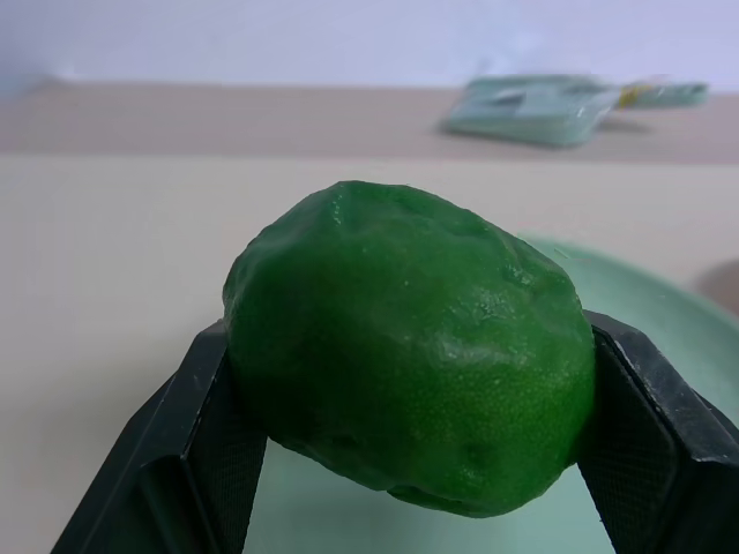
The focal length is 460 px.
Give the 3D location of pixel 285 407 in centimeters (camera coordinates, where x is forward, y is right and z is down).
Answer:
(6.8, -1.3, 1.9)

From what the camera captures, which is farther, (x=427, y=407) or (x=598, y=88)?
(x=598, y=88)

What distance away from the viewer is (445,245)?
0.069 metres

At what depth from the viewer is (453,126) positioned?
37.9 cm

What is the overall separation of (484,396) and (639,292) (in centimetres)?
16.2

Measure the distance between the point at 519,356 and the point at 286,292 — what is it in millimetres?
34

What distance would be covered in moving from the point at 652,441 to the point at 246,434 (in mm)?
63

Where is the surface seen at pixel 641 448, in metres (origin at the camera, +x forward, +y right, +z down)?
(0.064, 0.039, 0.024)

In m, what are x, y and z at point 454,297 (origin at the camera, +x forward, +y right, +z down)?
(0.063, 0.012, 0.002)

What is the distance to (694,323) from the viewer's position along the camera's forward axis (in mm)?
174

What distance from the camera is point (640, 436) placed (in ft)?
0.212

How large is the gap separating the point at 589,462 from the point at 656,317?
5.04 inches

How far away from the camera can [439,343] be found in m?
0.060

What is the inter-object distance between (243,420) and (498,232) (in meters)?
0.054

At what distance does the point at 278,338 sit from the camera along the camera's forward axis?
67mm

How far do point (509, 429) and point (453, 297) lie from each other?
0.065 ft

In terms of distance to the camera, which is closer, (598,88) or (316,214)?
(316,214)

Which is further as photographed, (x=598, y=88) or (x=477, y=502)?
(x=598, y=88)

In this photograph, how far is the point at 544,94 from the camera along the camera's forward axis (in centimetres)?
40.9

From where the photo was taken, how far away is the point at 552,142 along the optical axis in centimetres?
36.6

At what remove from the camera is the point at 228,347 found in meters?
0.076
